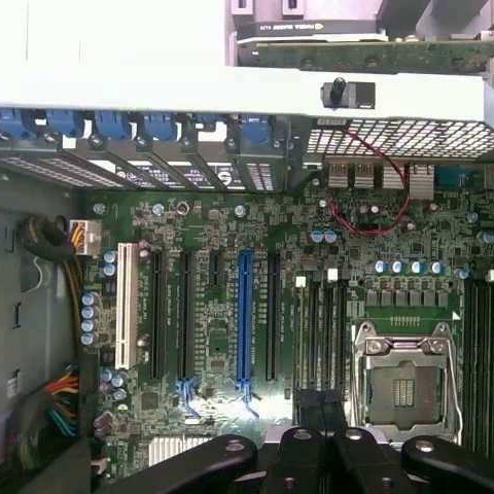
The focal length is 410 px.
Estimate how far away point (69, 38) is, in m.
0.298
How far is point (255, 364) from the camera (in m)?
0.296
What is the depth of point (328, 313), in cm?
29.8
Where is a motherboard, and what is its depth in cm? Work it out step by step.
Position in the image: (233, 303)
Edges: (85, 336), (466, 310)
Apparent size = √((466 - 85)² + (336 - 310)²) = 382 px
True size ≈ 27.7 cm
Distance = focal length × true size / apparent size = 410 × 27.7 / 382 = 29.7 cm
